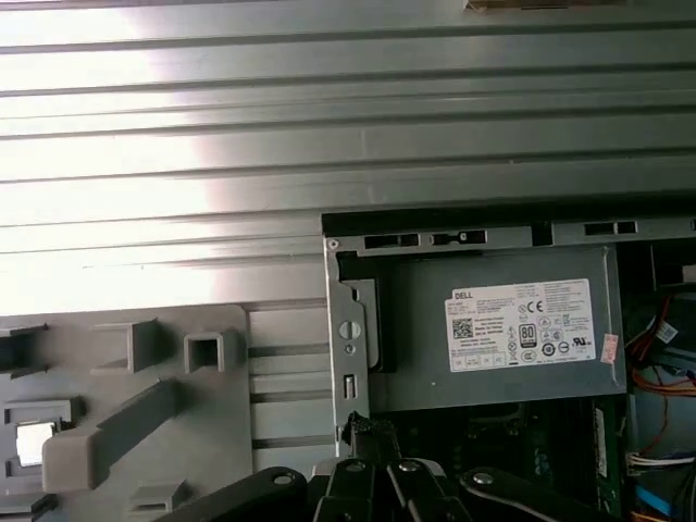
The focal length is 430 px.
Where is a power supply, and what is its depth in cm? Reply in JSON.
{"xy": [436, 359], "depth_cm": 22.2}
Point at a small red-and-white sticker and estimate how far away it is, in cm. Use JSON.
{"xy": [608, 346], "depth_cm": 22.5}
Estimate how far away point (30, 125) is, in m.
0.38
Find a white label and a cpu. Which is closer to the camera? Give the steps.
White label: pixel (526, 323), depth: about 22.4 cm
Cpu: pixel (34, 436), depth: about 34.9 cm
Depths: 22.4 < 34.9
Answer: white label
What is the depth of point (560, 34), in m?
0.39
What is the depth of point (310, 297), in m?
0.38
